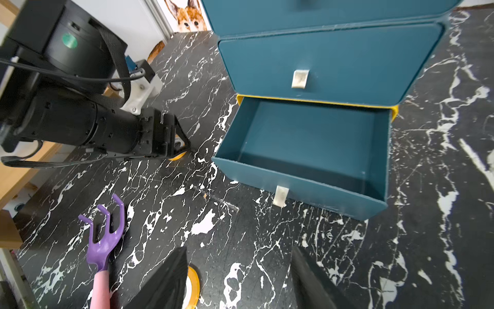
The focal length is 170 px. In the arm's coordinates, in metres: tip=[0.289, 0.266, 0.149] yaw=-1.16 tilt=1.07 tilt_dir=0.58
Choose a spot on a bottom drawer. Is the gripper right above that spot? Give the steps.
Bottom drawer: at (316, 149)
Where the gripper would land: (274, 268)
Gap right in the image ≈ 0.077 m
Gap up in the image ≈ 0.139 m
Image right, in the arm's axes = (cos(yaw), sin(yaw)) = (cos(-1.16), sin(-1.16)) = (0.399, -0.917)
Image up, in the arm's axes = (-sin(yaw), cos(yaw)) = (0.917, 0.399)
Move = gap right × image right + gap up × image up = 0.077 × (0.399, -0.917) + 0.139 × (0.917, 0.399) = (0.158, -0.015) m
New position = tip + move = (0.289, 0.266) + (0.158, -0.015) = (0.447, 0.251) m
Distance to move = √(0.158² + (-0.015)²) = 0.159 m
Lined up (within 0.02 m)? 0.159 ≥ 0.02, so no
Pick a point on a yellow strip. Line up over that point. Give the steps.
Yellow strip: at (393, 108)
Where the gripper would land: (274, 268)
Gap right in the image ≈ 0.143 m
Gap up in the image ≈ 0.124 m
Image right, in the arm's axes = (cos(yaw), sin(yaw)) = (cos(-1.16), sin(-1.16)) = (0.399, -0.917)
Image up, in the arm's axes = (-sin(yaw), cos(yaw)) = (0.917, 0.399)
Move = gap right × image right + gap up × image up = 0.143 × (0.399, -0.917) + 0.124 × (0.917, 0.399) = (0.171, -0.082) m
New position = tip + move = (0.289, 0.266) + (0.171, -0.082) = (0.460, 0.184) m
Distance to move = √(0.171² + (-0.082)²) = 0.190 m
Lined up to begin with (within 0.02 m)? 0.190 ≥ 0.02, so no
